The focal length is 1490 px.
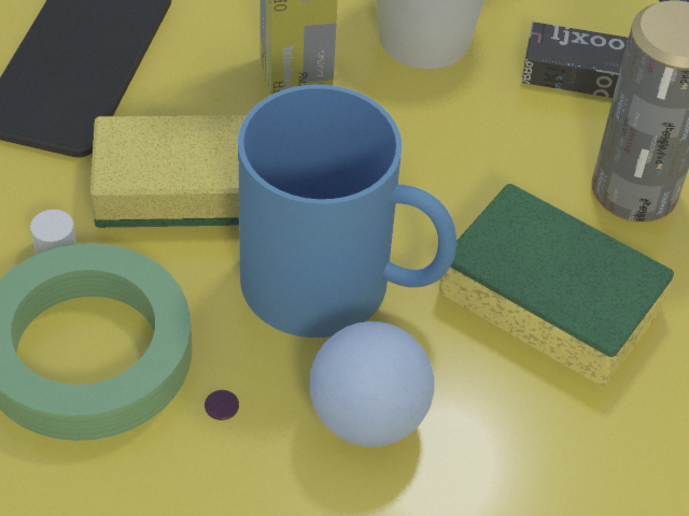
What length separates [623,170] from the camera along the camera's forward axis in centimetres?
85.7

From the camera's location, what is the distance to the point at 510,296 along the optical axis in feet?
2.647

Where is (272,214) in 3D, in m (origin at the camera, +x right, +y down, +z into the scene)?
(-0.036, -0.022, 0.754)

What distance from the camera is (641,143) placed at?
835mm

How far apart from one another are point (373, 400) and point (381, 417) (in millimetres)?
10

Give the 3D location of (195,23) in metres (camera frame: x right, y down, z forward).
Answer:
(-0.098, -0.155, 0.981)

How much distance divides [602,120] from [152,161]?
28.8cm

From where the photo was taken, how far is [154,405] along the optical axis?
781mm

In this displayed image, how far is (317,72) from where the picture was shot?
918 millimetres

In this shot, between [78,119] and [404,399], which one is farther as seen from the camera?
[78,119]

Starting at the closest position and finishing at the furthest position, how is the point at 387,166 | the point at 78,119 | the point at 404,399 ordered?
1. the point at 404,399
2. the point at 387,166
3. the point at 78,119

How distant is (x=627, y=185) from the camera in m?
0.863

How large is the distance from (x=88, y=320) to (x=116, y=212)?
7.0 cm

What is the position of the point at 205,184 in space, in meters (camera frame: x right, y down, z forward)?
(-0.080, -0.042, 0.850)

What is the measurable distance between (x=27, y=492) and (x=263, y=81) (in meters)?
0.322

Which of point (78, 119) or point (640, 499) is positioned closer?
point (640, 499)

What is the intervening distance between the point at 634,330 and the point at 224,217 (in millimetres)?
243

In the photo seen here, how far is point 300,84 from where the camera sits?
924 mm

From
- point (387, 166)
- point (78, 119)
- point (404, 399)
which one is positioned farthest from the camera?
point (78, 119)

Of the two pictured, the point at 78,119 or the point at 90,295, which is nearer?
the point at 90,295

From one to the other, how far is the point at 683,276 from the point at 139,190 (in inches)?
12.50

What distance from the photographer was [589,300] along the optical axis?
806 millimetres

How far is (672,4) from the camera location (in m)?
0.811
